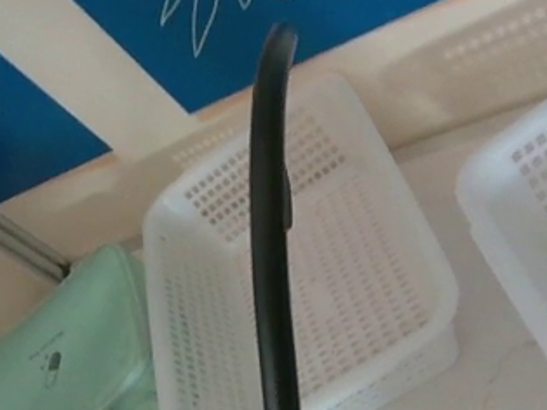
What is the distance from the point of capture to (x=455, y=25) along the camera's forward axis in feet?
2.072

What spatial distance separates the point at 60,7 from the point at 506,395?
536 millimetres

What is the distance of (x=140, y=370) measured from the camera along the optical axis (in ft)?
2.086

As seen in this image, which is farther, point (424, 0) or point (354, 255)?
point (354, 255)

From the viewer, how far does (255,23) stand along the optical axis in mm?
664

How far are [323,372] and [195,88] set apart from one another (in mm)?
330

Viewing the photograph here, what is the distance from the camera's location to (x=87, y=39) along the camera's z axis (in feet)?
2.317

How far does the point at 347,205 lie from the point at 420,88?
0.137m

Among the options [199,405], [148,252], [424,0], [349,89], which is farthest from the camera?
[148,252]

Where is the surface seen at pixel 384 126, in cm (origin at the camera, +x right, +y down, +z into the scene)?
(11.9, -8.3, 74.5)

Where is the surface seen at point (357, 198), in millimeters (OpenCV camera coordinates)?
(87, -6, 710)

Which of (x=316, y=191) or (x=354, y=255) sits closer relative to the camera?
(x=354, y=255)

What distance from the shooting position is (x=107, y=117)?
79.5 centimetres

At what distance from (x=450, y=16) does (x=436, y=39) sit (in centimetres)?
2.7

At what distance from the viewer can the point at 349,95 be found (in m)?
0.653

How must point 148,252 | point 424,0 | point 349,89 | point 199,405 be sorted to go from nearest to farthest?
point 199,405 < point 424,0 < point 349,89 < point 148,252

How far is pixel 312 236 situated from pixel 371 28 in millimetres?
214

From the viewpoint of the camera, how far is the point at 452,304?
45.3cm

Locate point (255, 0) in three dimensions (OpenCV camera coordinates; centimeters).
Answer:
(-1.7, -18.5, 64.3)

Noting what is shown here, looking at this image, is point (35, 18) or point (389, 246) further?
point (35, 18)

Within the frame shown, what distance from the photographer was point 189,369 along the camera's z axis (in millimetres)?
606

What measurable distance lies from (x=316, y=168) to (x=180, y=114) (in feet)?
0.541

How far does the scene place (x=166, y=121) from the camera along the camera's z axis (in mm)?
786
